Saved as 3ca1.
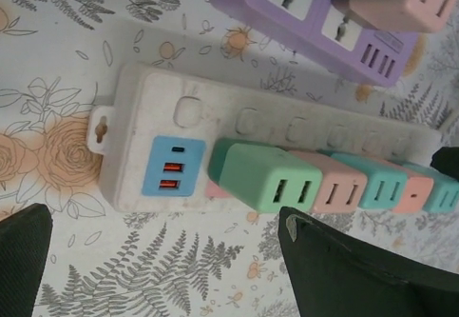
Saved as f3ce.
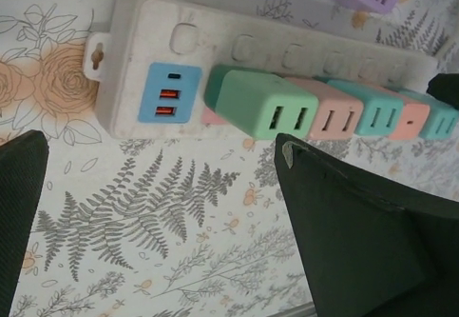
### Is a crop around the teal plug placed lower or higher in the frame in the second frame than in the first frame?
higher

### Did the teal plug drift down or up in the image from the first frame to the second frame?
up

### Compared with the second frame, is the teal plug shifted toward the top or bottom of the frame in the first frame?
bottom

